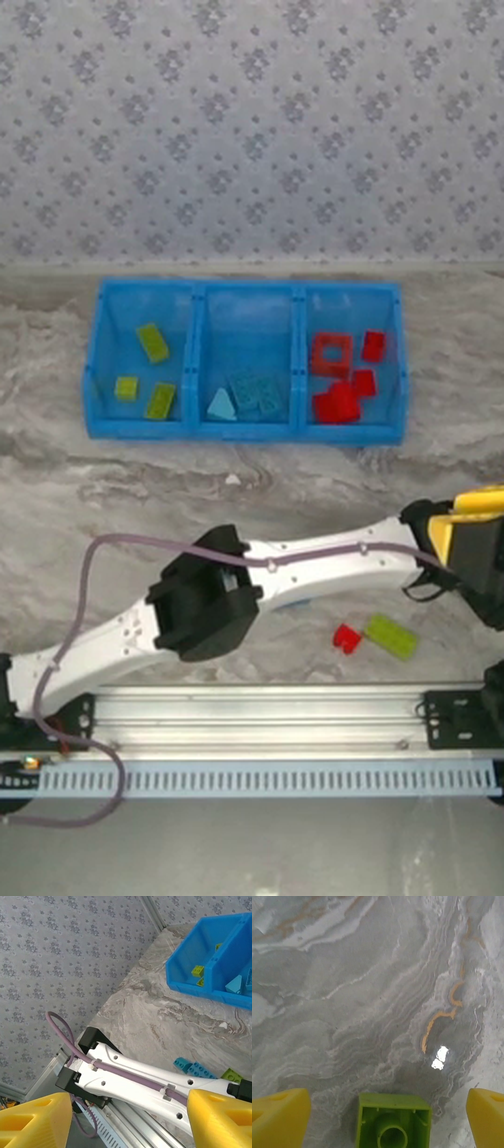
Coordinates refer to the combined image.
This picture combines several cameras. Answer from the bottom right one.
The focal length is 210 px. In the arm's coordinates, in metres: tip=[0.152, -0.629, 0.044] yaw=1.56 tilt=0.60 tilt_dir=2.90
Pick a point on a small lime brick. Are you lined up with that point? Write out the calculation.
Small lime brick: at (393, 1125)
Spot straight below the gripper: (387, 1099)
Offset right in the picture ~ 0.002 m
Offset up in the picture ~ -0.010 m
Picture right, in the arm's axes = (cos(yaw), sin(yaw)) = (cos(1.56), sin(1.56)) = (0.011, 1.000)
Picture up, in the arm's axes = (-sin(yaw), cos(yaw)) = (-1.000, 0.011)
Move = offset right * picture right + offset up * picture up = 0.002 * (0.011, 1.000) + (-0.010) * (-1.000, 0.011) = (0.010, 0.002) m
Goal = tip + move = (0.152, -0.629) + (0.010, 0.002) = (0.162, -0.627) m
Distance to move = sqrt(0.010**2 + 0.002**2) = 0.010 m
Lined up (within 0.02 m)? 0.010 < 0.02, so yes
